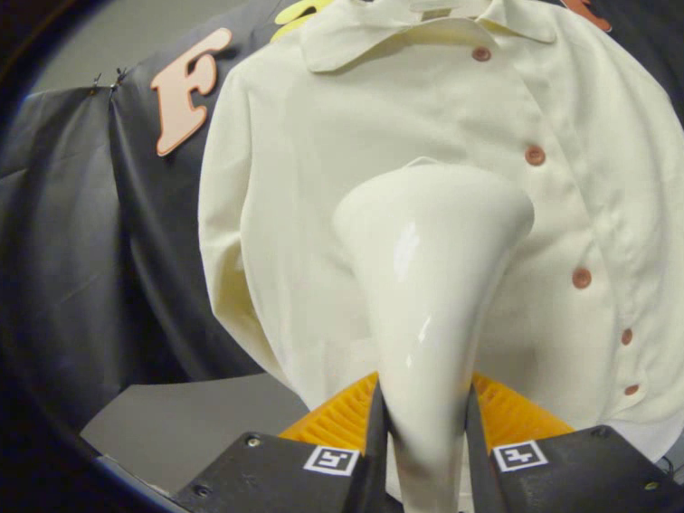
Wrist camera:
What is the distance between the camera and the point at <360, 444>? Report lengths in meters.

0.079

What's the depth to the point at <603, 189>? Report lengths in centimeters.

13.3

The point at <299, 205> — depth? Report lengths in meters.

0.181

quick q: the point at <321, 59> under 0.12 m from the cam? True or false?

false

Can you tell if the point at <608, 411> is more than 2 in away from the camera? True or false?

true

